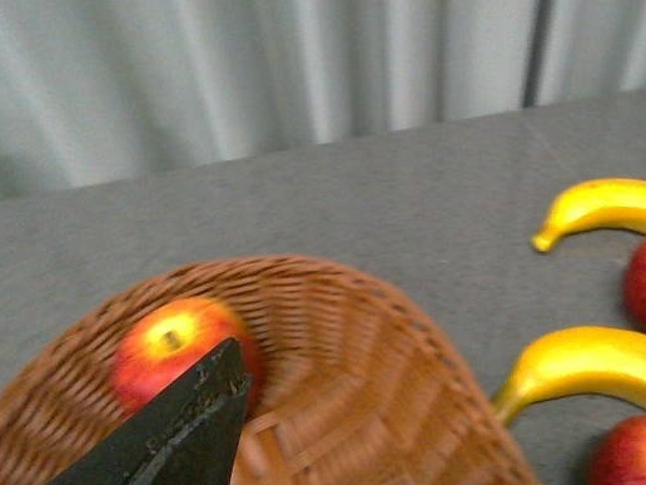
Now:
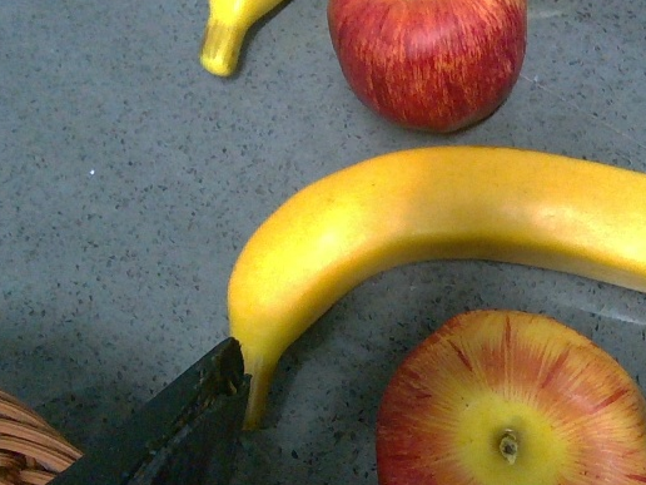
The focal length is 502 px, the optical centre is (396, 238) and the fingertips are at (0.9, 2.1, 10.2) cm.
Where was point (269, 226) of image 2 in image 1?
[560, 334]
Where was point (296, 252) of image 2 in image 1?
[571, 353]
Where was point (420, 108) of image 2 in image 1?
out of view
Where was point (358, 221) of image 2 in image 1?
[614, 356]
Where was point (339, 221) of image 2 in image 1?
[603, 351]
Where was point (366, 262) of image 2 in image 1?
[604, 381]
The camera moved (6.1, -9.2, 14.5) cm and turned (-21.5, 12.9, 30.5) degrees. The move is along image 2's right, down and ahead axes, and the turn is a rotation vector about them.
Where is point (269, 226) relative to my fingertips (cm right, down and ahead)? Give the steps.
In image 1: (560, 334)
Lens distortion: small
With the camera's turn undone = (560, 334) rotated by (21.5, -12.9, -30.5) degrees = (424, 86)
Shift in x = 424 - 269 = 155 px
Pixels from centre = 424 - 396 = 28 px
Depth = (focal length · move right - pixels from centre · move ahead) / shift = (502 · 6.1 - 28 · 14.5) / 155 = (3062.2 - 406) / 155 = 2656.2 / 155 = 17.1 cm
Right of the camera = (x - centre x) · depth / focal length = (269 - 396) · 17.1 / 502 = -4.3 cm
Down from the camera = (y - centre y) · depth / focal length = (226 - 238) · 17.1 / 502 = -0.4 cm
Offset = (right, down, depth) - fingertips = (-4.3, -0.4, 17.1) - (0.9, 2.1, 10.2) = (-5.2, -2.5, 6.9) cm
Between the fingers? no
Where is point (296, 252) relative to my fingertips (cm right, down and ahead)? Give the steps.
In image 1: (571, 353)
Lens distortion: small
With the camera's turn undone = (571, 353) rotated by (21.5, -12.9, -30.5) degrees = (440, 97)
Shift in y = 97 - 252 = -155 px
Pixels from centre = 97 - 238 = -141 px
Depth = (focal length · move down - pixels from centre · move ahead) / shift = (502 · (-9.2) - (-141) · 14.5) / (-155) = (-4618.4 - (-2044.5)) / (-155) = -2573.9 / (-155) = 16.6 cm
Right of the camera = (x - centre x) · depth / focal length = (296 - 396) · 16.6 / 502 = -3.3 cm
Down from the camera = (y - centre y) · depth / focal length = (252 - 238) · 16.6 / 502 = 0.5 cm
Offset = (right, down, depth) - fingertips = (-3.3, 0.5, 16.6) - (0.9, 2.1, 10.2) = (-4.2, -1.6, 6.4) cm
Between the fingers? no
